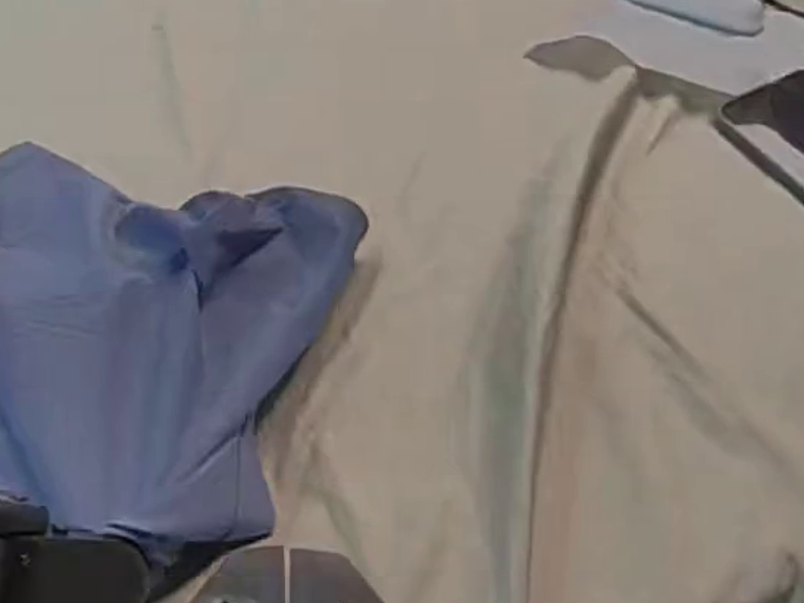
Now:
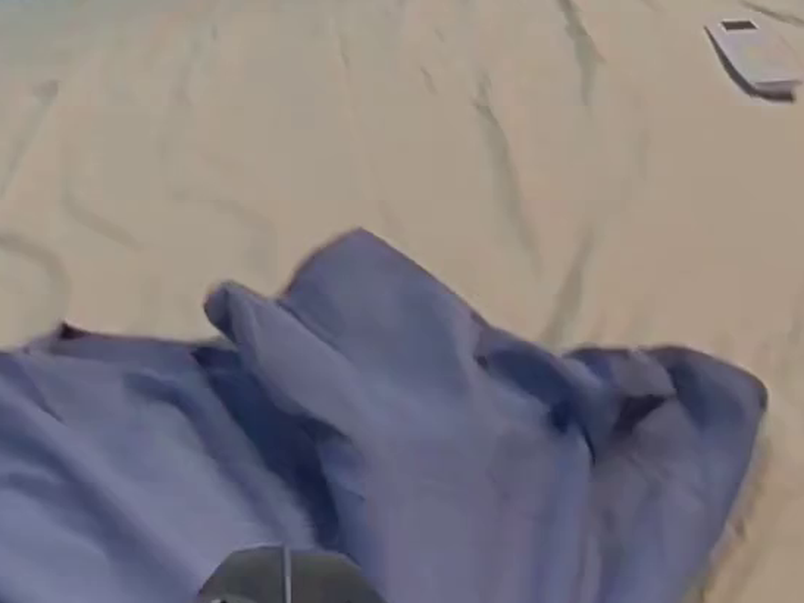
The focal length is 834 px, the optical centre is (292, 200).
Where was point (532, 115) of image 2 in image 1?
[201, 26]
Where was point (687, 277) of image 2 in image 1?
[317, 136]
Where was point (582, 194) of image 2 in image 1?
[233, 84]
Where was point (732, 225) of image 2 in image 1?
[368, 88]
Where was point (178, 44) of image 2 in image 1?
out of view
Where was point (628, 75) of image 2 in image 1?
out of view
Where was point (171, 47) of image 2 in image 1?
out of view
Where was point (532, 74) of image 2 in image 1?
out of view
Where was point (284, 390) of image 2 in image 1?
out of view
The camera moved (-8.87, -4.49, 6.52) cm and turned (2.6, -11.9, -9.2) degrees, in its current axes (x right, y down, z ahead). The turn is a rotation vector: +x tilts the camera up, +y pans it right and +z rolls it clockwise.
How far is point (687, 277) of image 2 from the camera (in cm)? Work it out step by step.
Same point in image 1: (317, 136)
Lens distortion: too large to triangulate
Estimated depth ≈ 40.4 cm
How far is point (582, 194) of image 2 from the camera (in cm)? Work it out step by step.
Same point in image 1: (233, 84)
Lens distortion: too large to triangulate
Estimated depth ≈ 48.4 cm
